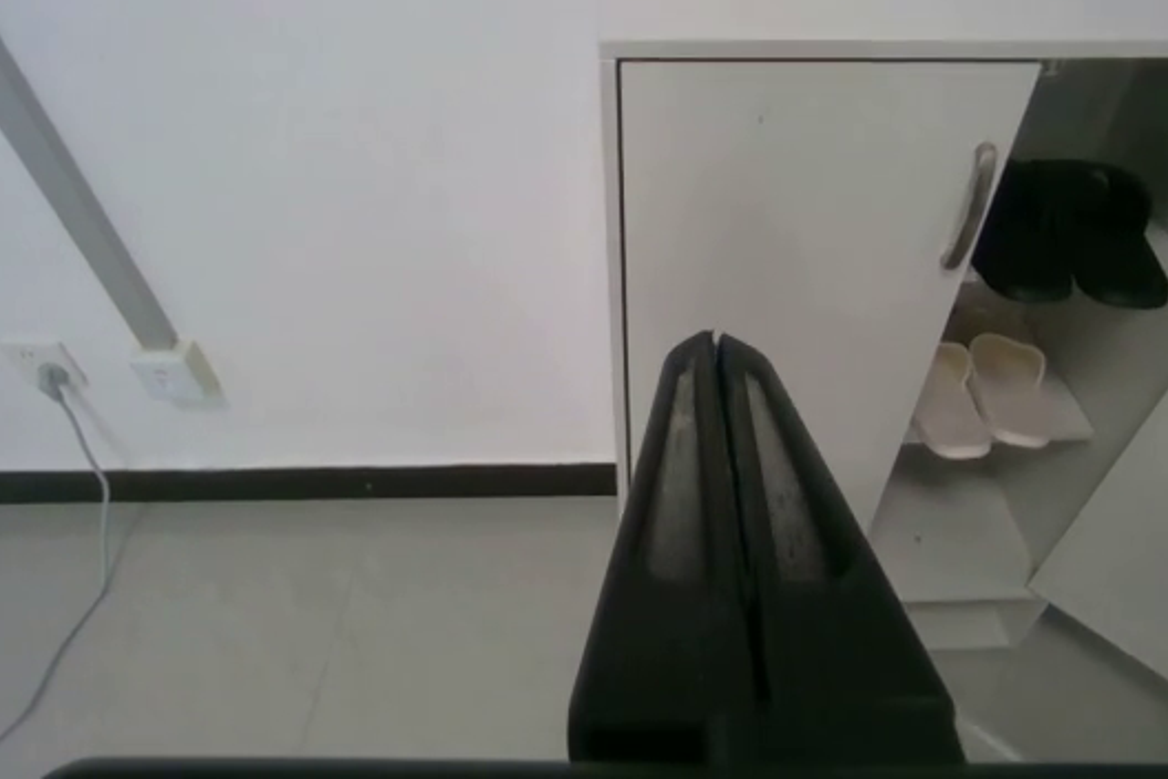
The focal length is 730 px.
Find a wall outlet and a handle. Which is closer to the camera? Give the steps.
Wall outlet: pixel (175, 372), depth ≈ 94.0 cm
Handle: pixel (985, 156), depth ≈ 46.8 cm
Depths: 46.8 < 94.0
Closer to the camera: handle
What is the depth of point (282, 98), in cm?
73.1
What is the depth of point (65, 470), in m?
1.116
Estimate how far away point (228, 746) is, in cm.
87.7
